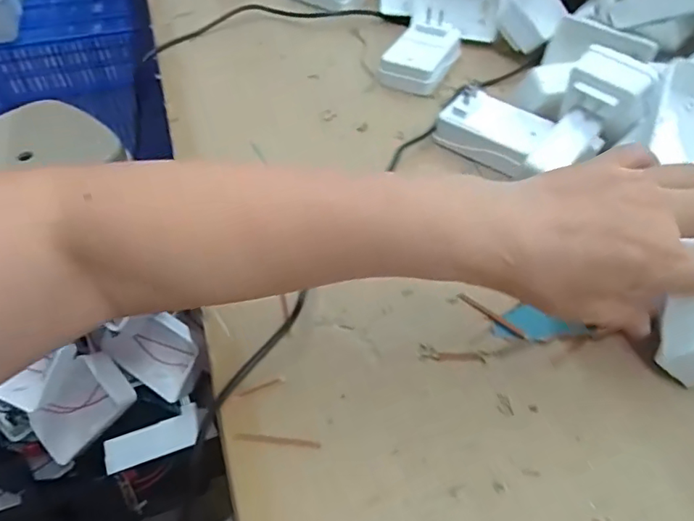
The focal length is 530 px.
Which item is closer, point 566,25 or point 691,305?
point 691,305

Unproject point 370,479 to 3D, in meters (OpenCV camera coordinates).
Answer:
(0.012, 0.114, 0.275)

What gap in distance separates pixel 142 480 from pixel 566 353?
1.145 ft

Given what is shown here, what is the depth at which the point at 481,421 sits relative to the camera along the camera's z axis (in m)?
0.296

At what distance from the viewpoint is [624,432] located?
0.956 feet

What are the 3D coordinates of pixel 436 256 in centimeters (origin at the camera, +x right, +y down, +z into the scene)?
(4.2, -0.2, 24.5)

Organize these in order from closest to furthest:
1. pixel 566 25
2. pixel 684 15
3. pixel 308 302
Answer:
pixel 308 302 < pixel 684 15 < pixel 566 25

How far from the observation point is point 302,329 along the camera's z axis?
334mm

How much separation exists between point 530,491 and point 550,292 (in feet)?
0.354

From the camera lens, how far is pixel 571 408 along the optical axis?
0.985ft

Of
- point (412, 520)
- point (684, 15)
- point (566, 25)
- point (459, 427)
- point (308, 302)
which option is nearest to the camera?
point (412, 520)

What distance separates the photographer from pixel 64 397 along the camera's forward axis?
0.446 metres

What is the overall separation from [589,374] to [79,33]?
5.114ft

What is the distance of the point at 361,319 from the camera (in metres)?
0.337

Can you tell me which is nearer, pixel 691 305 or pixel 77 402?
pixel 691 305

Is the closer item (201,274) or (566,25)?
(201,274)

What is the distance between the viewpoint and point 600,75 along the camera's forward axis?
0.378m

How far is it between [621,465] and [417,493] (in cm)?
11.0

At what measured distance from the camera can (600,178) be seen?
0.257 meters

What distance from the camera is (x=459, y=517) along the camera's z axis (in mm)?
264

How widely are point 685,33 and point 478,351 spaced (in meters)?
0.352

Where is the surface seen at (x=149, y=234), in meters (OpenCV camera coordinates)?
(-0.087, -0.011, 0.231)

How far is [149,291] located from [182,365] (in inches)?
9.50
